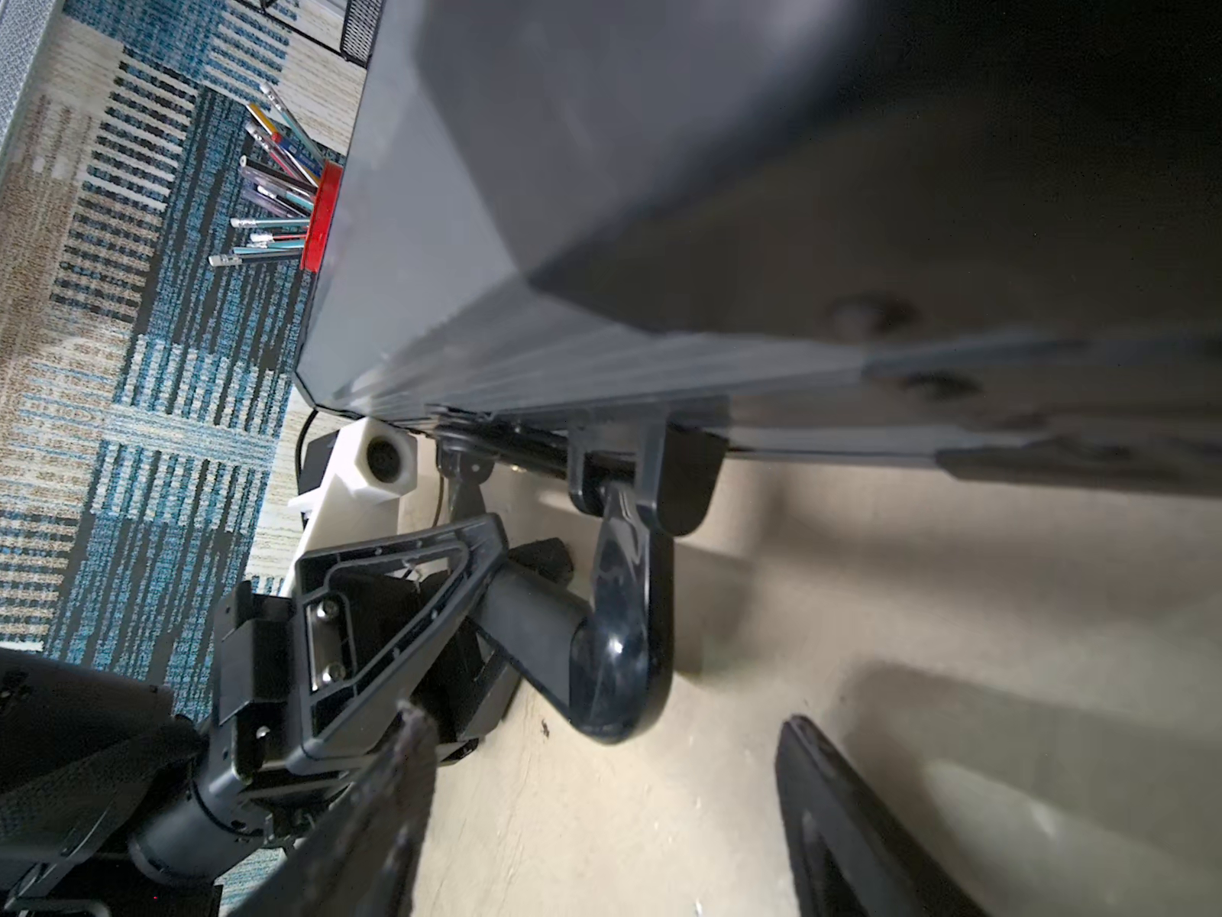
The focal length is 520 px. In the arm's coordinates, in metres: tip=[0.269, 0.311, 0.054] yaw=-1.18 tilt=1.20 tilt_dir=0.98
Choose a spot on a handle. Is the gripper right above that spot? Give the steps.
Handle: at (619, 634)
Going straight down, the gripper lands at: (764, 742)
Error right in the picture ≈ -0.009 m
Error up in the picture ≈ 0.021 m
Picture right, in the arm's axes = (cos(yaw), sin(yaw)) = (cos(-1.18), sin(-1.18)) = (0.381, -0.925)
Picture up, in the arm's axes = (-sin(yaw), cos(yaw)) = (0.925, 0.381)
Move = error right × picture right + error up × picture up = -0.009 × (0.381, -0.925) + 0.021 × (0.925, 0.381) = (0.016, 0.016) m
Target = tip + move = (0.269, 0.311) + (0.016, 0.016) = (0.285, 0.327) m
Length of the move = √(0.016² + 0.016²) = 0.023 m
Lined up (within 0.02 m)? 0.023 ≥ 0.02, so no
